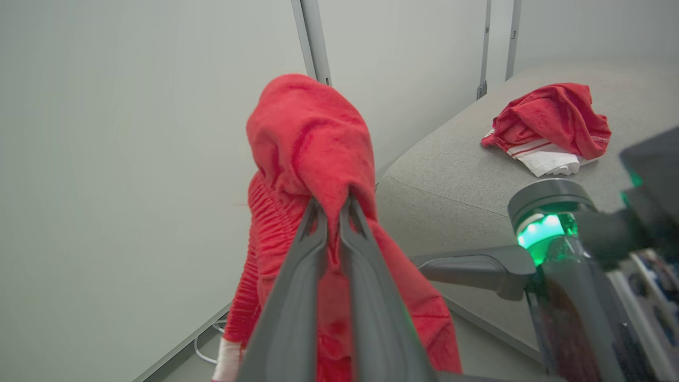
(1) From this vantage point, how far off is the seat near (x=451, y=180)?
Solution: about 459 mm
(2) Q: distance between the seat near (x=451, y=180) and the spot at pixel (x=391, y=130)?
Solution: about 531 mm
(3) How far apart are the spot at pixel (x=546, y=196) and the spot at pixel (x=80, y=293) in real space, point to point?
Solution: about 668 mm
(4) So which is further, the spot at pixel (x=546, y=24) or the spot at pixel (x=86, y=223)?
Solution: the spot at pixel (x=546, y=24)
(5) Does the spot at pixel (x=80, y=293) appear deeper in the image than the spot at pixel (x=480, y=88)? Answer yes or no.
Solution: no
(6) Depth reading at the spot at pixel (x=546, y=196)?
Solution: about 138 mm
